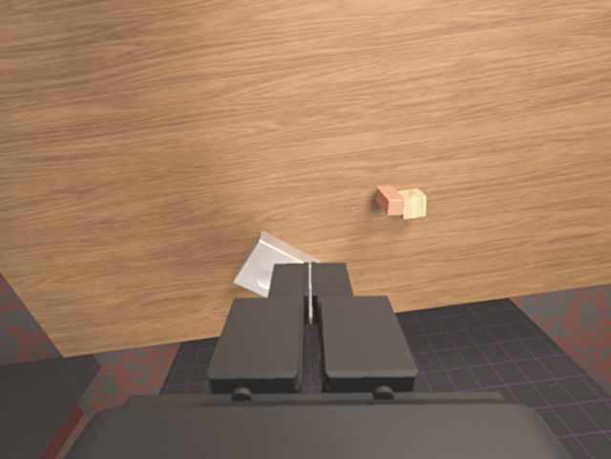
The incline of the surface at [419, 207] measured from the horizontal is 0°.
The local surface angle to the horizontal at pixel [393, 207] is 2°.
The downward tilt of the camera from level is 64°.
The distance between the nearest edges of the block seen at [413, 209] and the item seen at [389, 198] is 0.8 centimetres.
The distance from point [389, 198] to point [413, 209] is 4.8 centimetres.
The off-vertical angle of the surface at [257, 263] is 90°.
